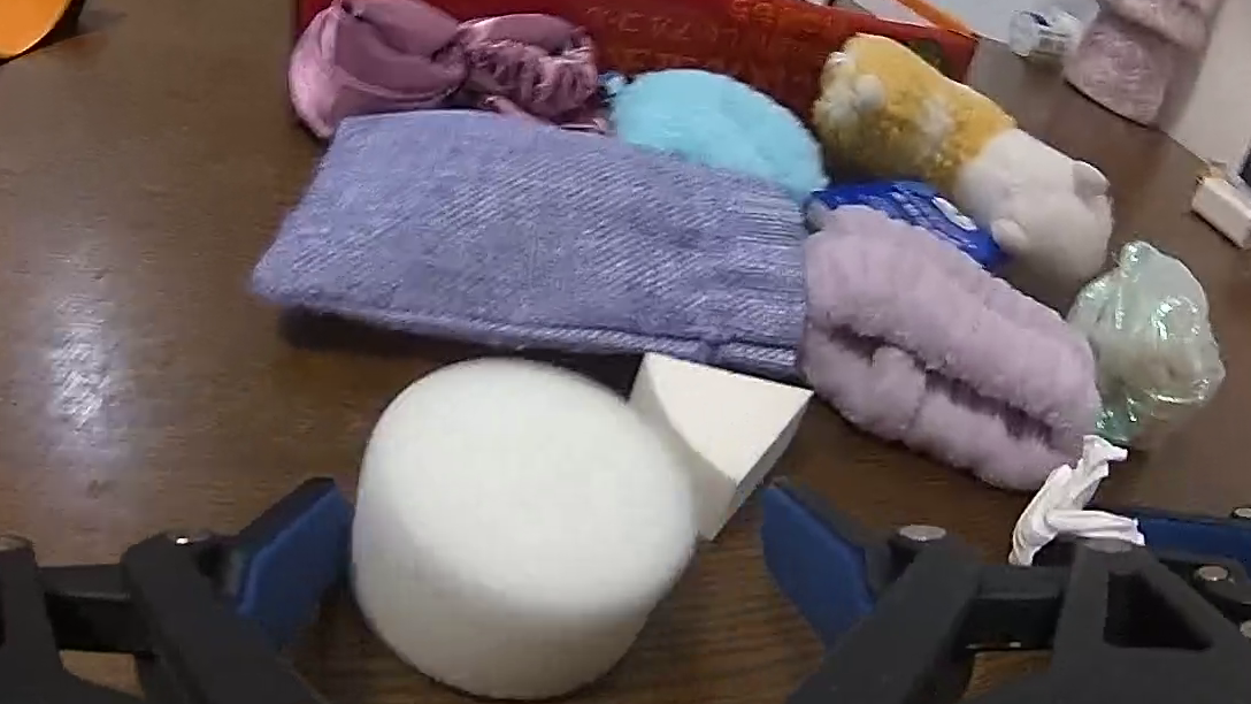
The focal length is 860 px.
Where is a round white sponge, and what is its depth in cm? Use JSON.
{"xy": [522, 527], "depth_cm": 13.0}
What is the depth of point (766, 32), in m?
0.365
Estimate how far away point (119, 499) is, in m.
0.160
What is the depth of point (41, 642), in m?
0.070
